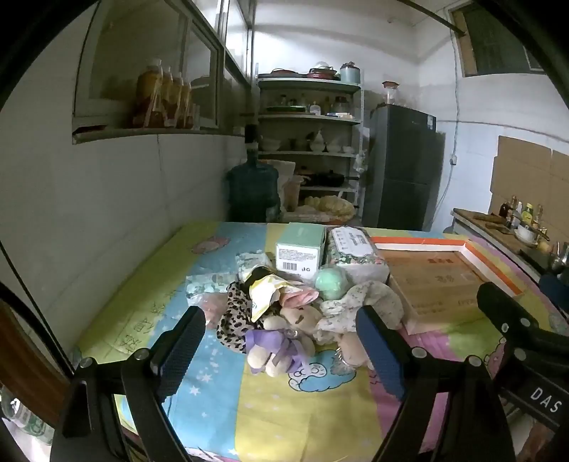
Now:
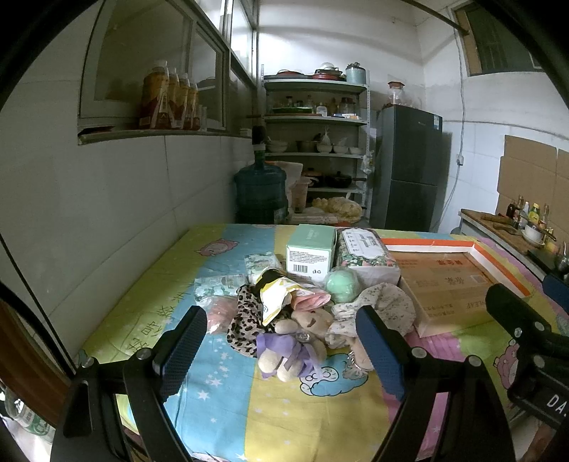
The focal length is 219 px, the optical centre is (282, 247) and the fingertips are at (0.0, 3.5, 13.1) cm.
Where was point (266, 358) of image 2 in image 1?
[254, 353]
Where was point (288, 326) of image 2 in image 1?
[277, 322]
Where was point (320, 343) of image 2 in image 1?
[308, 340]
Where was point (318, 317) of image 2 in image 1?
[306, 314]
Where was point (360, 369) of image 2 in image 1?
[347, 365]
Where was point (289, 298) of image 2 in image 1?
[277, 295]
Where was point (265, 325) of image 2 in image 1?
[254, 321]
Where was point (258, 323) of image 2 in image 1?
[247, 319]
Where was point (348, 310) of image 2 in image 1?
[336, 307]
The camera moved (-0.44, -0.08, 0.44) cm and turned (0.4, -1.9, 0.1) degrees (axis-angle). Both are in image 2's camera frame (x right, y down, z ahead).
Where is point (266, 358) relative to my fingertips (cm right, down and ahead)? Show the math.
Same point in image 1: (254, 353)
Lens distortion: small
With the camera's turn undone = (254, 353) rotated by (-0.4, 1.9, -0.1) degrees = (261, 355)
Parallax in x = 261 − 266 = -5 px, too small to triangulate
Estimated depth ≈ 19.1 cm
Right of the camera ≈ -1.6 cm
Down from the camera ≈ 10.6 cm
From the fingertips = (right, down, depth) − fingertips = (-1.6, 10.6, 19.1) − (0.0, 3.5, 13.1) = (-1.6, 7.1, 6.0) cm
Between the fingers? no
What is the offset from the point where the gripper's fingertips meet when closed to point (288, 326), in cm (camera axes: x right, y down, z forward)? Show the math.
Same point in image 1: (277, 322)
Lens distortion: small
With the camera's turn undone = (277, 322) rotated by (-0.4, 1.9, -0.1) degrees = (284, 324)
Parallax in x = 284 − 288 = -4 px, too small to triangulate
Estimated depth ≈ 21.6 cm
Right of the camera ≈ 0.6 cm
Down from the camera ≈ 8.1 cm
From the fingertips = (right, down, depth) − fingertips = (0.6, 8.1, 21.6) − (0.0, 3.5, 13.1) = (0.6, 4.6, 8.5) cm
Between the fingers? no
